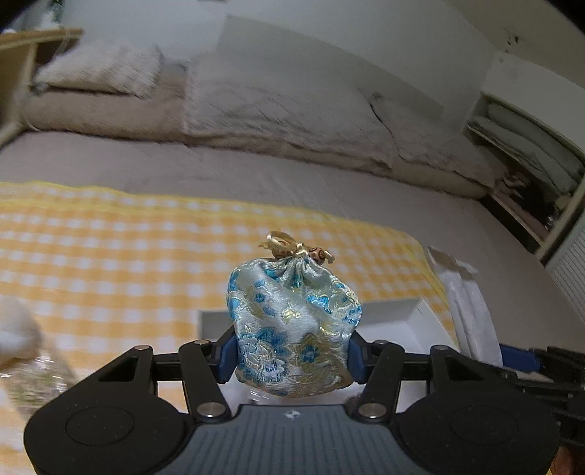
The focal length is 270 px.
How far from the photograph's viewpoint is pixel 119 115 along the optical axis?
512 mm

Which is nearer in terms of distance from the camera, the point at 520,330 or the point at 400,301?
the point at 400,301

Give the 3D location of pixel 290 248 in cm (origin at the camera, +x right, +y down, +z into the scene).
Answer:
(-0.1, -1.0, 14.2)

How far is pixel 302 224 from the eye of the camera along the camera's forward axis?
1.631 feet

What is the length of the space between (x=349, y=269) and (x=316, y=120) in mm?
546

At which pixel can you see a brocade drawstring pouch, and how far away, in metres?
(293, 325), 0.120 metres

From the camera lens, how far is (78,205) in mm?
336

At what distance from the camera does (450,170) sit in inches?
39.48

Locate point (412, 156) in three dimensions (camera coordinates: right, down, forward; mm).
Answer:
(454, -422, 909)

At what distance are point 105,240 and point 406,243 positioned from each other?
0.586 m

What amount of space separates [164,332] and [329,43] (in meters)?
1.169

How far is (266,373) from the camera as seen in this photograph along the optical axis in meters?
0.124

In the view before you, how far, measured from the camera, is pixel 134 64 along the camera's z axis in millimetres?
498

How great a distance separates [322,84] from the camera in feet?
2.728

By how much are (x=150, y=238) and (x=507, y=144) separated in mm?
1575

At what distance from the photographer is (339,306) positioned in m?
0.127

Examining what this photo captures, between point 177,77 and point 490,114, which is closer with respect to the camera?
point 177,77

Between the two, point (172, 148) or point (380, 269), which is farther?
point (172, 148)
